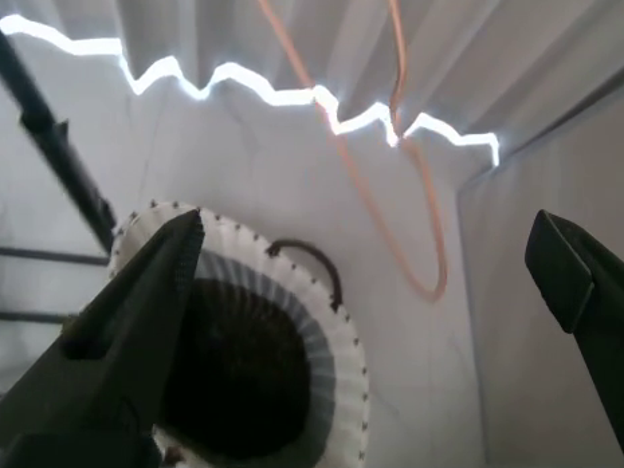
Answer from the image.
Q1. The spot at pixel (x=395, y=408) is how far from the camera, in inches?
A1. Around 43.0 inches.

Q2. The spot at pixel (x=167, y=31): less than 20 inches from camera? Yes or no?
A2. No.

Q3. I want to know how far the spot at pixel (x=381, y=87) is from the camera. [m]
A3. Around 1.221 metres.

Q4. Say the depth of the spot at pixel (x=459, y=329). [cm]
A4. Around 119.9 centimetres.

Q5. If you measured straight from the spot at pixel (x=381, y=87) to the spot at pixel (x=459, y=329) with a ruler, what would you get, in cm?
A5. Around 71.5 centimetres.

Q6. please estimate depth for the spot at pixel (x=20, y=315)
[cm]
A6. Around 98.1 centimetres.

